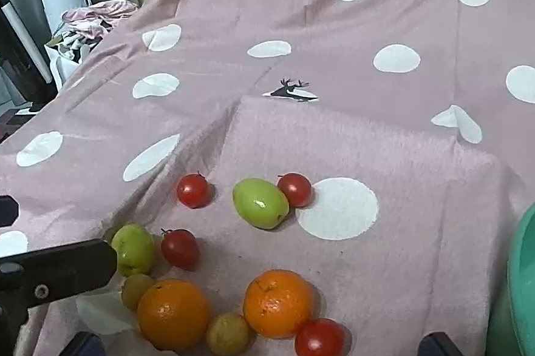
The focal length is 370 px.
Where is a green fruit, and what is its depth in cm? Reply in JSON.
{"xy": [258, 201], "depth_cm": 28.1}
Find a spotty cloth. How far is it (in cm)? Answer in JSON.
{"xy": [441, 86], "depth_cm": 42.6}
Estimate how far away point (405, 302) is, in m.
0.23
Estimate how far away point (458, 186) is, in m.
0.29
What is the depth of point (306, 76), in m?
0.47
